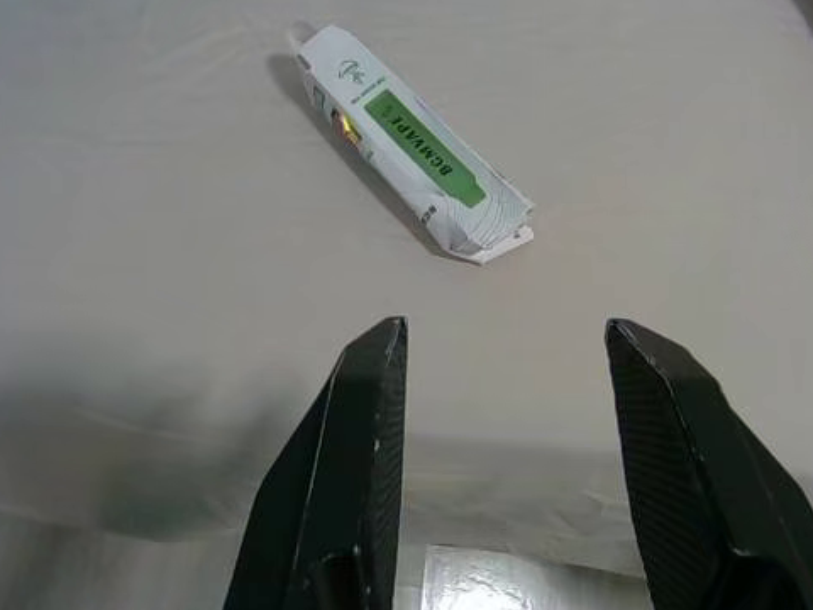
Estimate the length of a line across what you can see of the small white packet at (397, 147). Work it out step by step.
True span: about 4.0 cm
Endpoints: (377, 170), (433, 110)
Span in the image = sqrt((433 - 377)^2 + (170 - 110)^2) = 82 px
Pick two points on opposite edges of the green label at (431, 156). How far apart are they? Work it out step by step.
True span: about 7.4 cm
Endpoints: (374, 99), (478, 203)
Span in the image = sqrt((478 - 374)^2 + (203 - 99)^2) = 147 px
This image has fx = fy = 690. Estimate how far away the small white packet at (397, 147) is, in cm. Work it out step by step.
Depth = focal length * true span / span in the image = 690 * 4.0 / 82 = 33.7 cm
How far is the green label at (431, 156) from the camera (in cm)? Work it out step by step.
Depth = focal length * true span / span in the image = 690 * 7.4 / 147 = 34.7 cm
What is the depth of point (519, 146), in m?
0.37
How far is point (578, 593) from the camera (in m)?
0.71
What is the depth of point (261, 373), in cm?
31.5
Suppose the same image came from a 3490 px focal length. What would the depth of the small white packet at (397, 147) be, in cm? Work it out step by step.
Depth = focal length * true span / span in the image = 3490 * 4.0 / 82 = 170.2 cm
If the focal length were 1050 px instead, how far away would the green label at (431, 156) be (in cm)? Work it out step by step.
Depth = focal length * true span / span in the image = 1050 * 7.4 / 147 = 52.9 cm
